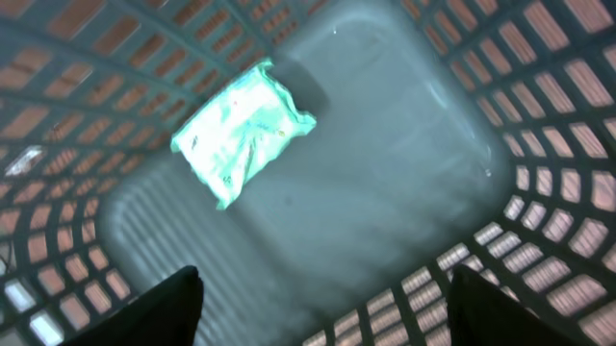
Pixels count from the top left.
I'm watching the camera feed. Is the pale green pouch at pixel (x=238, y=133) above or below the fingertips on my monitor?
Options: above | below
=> above
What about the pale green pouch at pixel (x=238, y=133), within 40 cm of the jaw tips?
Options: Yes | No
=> Yes
